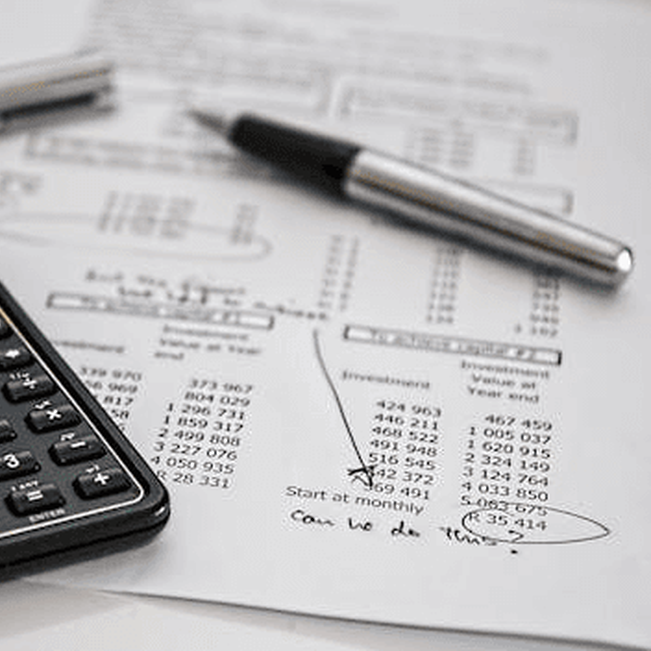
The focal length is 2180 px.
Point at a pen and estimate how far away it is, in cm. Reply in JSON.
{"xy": [426, 196], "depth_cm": 56.2}
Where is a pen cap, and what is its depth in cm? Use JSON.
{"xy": [10, 97], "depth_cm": 60.9}
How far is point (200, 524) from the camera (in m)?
0.47
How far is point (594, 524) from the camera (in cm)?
47.3
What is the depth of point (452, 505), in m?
0.48
